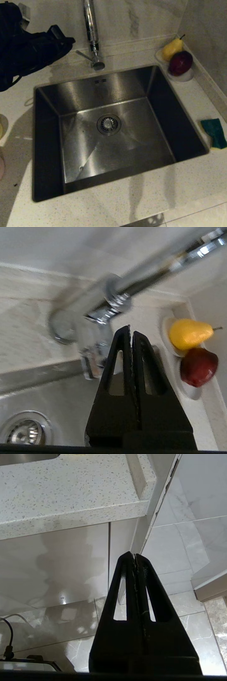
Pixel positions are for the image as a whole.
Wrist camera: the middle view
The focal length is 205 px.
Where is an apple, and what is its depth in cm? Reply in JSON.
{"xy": [198, 366], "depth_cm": 44.0}
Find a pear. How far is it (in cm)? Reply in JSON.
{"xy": [189, 333], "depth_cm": 46.1}
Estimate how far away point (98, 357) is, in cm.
22.1
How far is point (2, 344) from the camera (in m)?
0.220
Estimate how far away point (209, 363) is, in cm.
43.9
